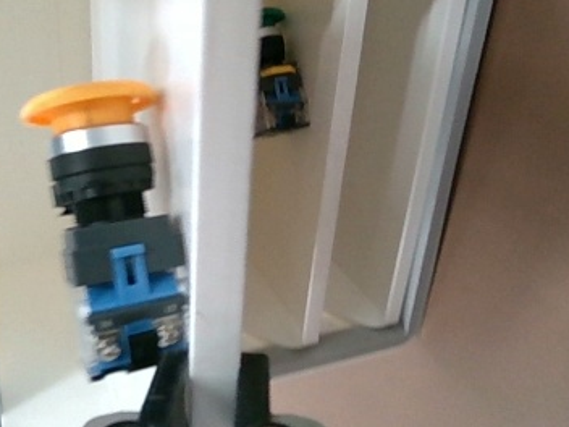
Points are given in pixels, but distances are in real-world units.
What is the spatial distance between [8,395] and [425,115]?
0.276 metres

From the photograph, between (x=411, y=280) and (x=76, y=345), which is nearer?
(x=76, y=345)

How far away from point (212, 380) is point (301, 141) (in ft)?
0.865

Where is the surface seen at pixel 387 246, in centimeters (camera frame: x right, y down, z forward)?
(6.9, 2.2, 43.4)

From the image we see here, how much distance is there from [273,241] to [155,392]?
30.3cm

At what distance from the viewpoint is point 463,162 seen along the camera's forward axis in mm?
395

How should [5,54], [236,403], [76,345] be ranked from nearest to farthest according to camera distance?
[236,403], [5,54], [76,345]

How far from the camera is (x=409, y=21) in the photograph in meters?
0.375

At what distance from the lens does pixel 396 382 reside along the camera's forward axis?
48.5 centimetres

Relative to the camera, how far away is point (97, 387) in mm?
310

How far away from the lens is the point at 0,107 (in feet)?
0.893

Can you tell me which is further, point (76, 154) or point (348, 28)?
point (348, 28)

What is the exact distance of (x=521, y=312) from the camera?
1.207 feet

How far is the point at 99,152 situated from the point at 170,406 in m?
0.069

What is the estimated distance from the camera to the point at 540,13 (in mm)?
330

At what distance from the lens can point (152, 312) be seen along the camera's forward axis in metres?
0.159

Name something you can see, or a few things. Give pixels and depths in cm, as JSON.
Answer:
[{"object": "button", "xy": [110, 219], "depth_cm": 16.7}]

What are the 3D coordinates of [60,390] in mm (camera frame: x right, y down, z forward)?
(-110, 87, 306)
